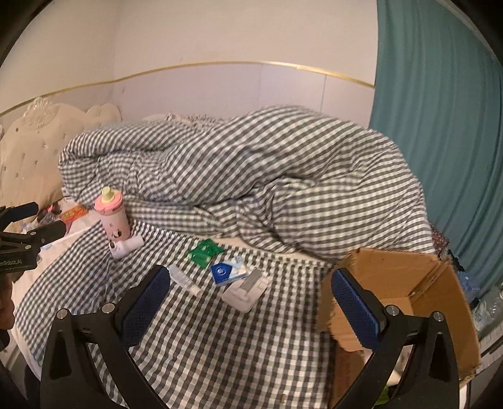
Input: Tell me how far it is between the blue tissue pack seen at column 228, row 271 and the open cardboard box seen at column 406, row 302. Answer in cm. Format: JSON
Output: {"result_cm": 43.7}
Input: How wide is the green packet seen at column 204, row 250, so I know how far to open the claw? Answer in cm. Format: JSON
Output: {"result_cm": 7.2}
Input: Between the white flat gadget seen at column 247, row 291 and the green packet seen at column 204, row 250, which is nearer the lens? Format: JSON
Output: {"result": "white flat gadget"}
Input: Camera-wise, the open cardboard box seen at column 406, row 302 or the pink bottle seen at column 112, row 217, which is closer? Format: JSON
Output: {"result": "open cardboard box"}
Input: From this vantage point, how far off is the blue tissue pack seen at column 228, row 271? Answer in cm. Format: JSON
Output: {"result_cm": 39.2}
